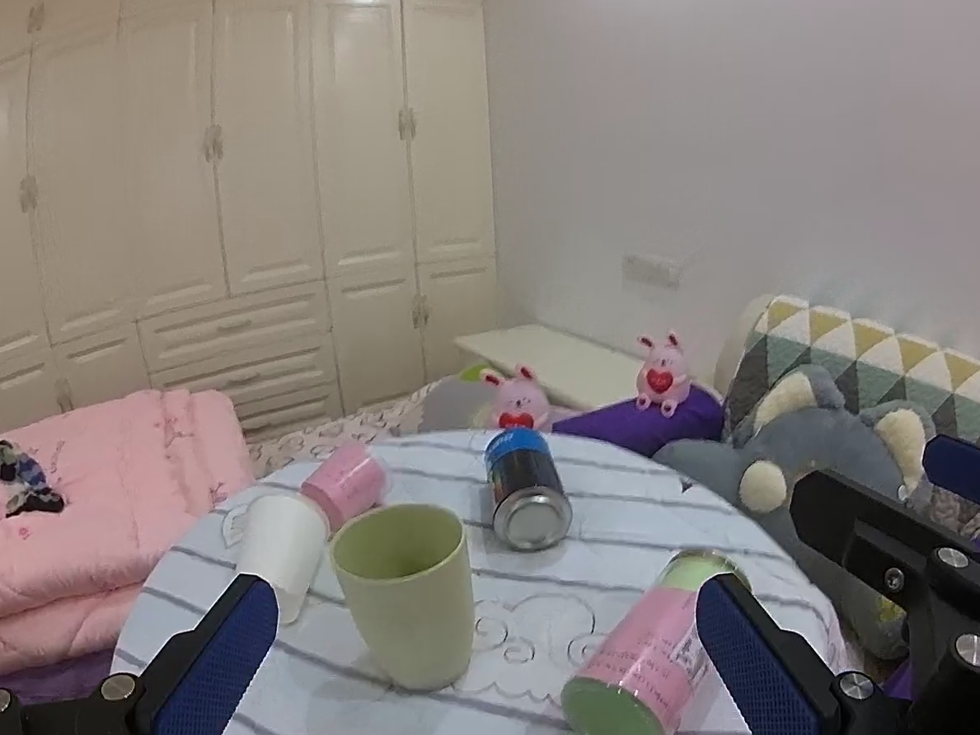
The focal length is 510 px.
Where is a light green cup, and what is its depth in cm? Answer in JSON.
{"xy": [400, 560], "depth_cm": 32.0}
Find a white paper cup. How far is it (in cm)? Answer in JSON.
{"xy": [286, 531], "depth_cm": 35.8}
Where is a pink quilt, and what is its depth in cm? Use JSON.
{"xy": [103, 545], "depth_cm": 66.6}
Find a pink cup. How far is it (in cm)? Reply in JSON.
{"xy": [345, 486], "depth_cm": 43.9}
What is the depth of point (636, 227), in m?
1.448
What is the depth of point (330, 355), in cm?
202.7
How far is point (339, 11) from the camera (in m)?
1.468
